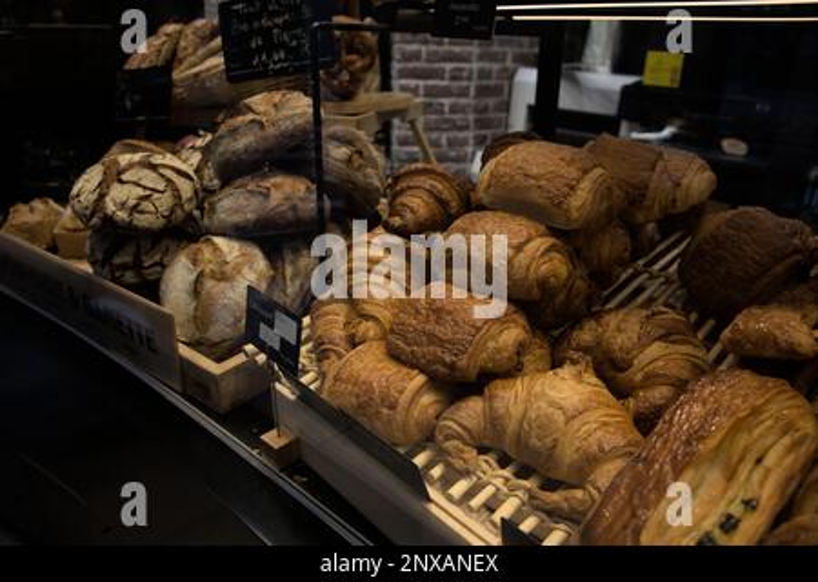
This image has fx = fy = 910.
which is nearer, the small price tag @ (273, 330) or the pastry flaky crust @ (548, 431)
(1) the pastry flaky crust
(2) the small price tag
(1) the pastry flaky crust
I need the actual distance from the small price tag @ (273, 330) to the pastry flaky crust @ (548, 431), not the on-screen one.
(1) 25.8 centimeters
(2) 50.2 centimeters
(1) 25.8 centimeters
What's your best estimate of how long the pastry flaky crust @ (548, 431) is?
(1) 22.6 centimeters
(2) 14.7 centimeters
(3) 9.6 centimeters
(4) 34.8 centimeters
(2) 14.7 centimeters
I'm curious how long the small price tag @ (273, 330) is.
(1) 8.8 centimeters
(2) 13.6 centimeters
(1) 8.8 centimeters
